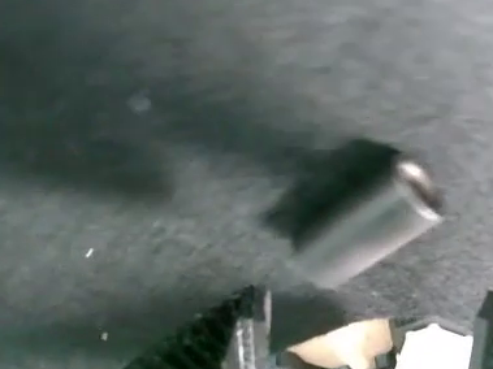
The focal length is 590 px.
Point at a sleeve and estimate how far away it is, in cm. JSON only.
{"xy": [355, 212], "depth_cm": 14.3}
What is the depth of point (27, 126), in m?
0.126
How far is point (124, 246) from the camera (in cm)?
15.5
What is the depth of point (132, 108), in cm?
12.4
